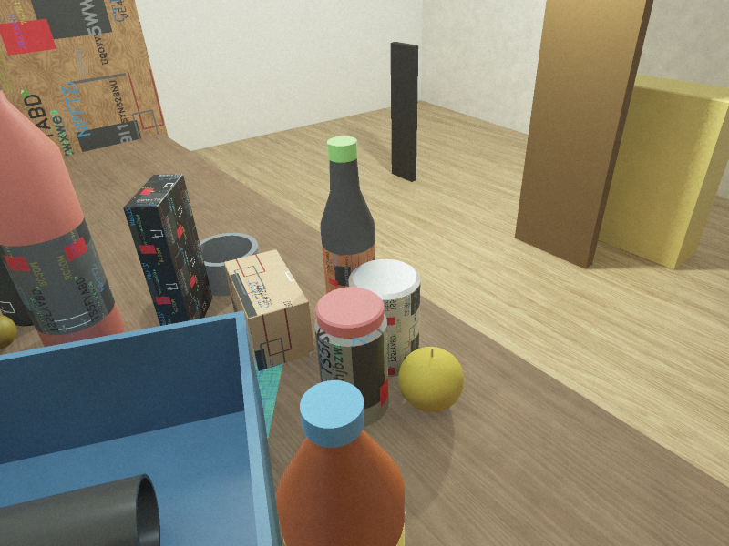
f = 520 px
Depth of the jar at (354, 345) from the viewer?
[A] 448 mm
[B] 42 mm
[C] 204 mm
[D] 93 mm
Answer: A
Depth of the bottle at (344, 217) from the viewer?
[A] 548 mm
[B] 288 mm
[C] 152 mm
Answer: A
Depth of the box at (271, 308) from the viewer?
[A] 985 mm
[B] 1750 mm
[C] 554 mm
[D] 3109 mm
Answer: C
